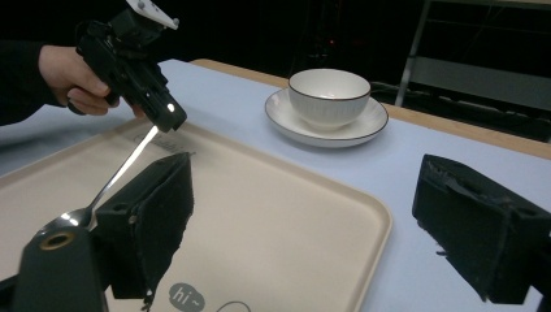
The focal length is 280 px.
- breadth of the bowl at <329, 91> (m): 0.10
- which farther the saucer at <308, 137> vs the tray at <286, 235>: saucer
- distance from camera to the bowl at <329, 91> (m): 0.44
